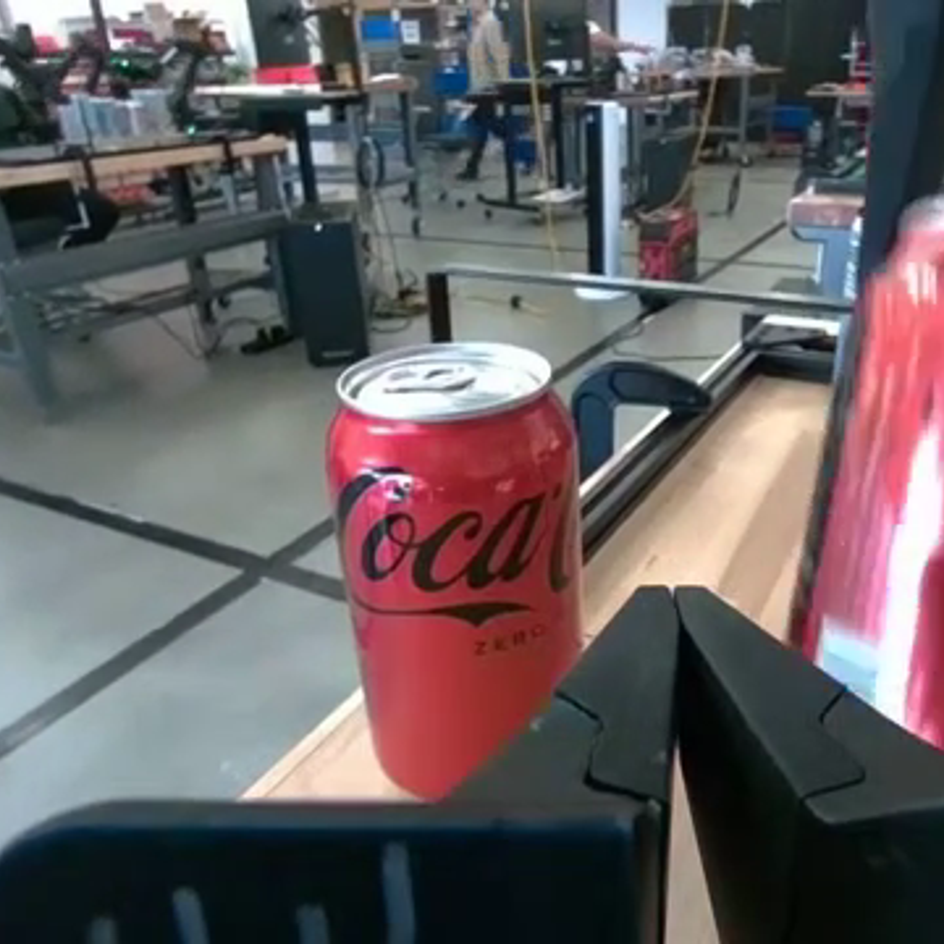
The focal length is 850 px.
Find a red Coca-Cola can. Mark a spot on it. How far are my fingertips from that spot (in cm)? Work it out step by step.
Where the fingertips would meet: at (676, 628), depth ~ 11.0 cm
Red Coca-Cola can: at (449, 468), depth ~ 19.6 cm
Ahead = object depth - fingertip depth = 19.6 - 11.0 = 8.6 cm
Right of the fingertips ~ -4.4 cm
Down from the fingertips ~ -2.2 cm
Total distance = sqrt(ahead**2 + right**2 + down**2) = sqrt(8.6**2 + (-4.4)**2 + (-2.2)**2) = 9.9 cm
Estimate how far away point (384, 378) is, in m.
0.216
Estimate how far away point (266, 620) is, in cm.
189.6
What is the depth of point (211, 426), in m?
2.931
